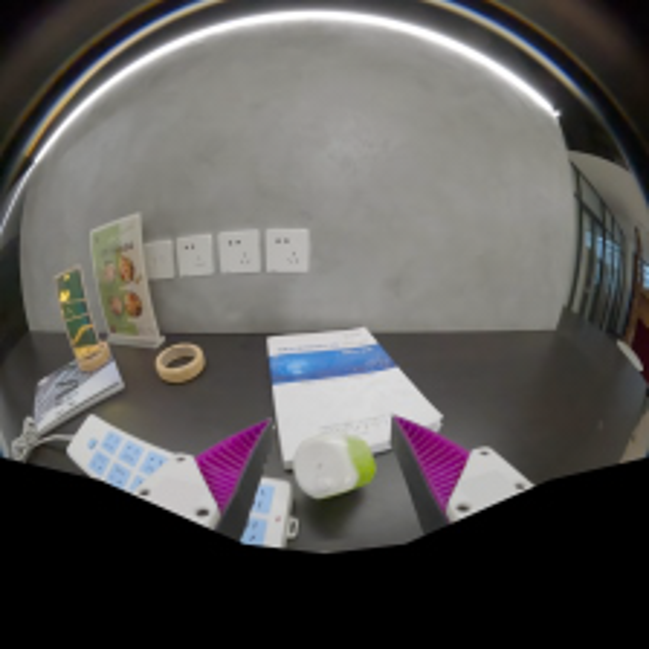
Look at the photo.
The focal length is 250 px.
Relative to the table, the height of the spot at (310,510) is 0.0 cm.
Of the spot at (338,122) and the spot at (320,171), the spot at (338,122) is higher.
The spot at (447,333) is 0.0 cm above the table.
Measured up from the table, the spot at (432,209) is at 30.0 cm.
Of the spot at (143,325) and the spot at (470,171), the spot at (470,171) is higher.
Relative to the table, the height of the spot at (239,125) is 47.7 cm.
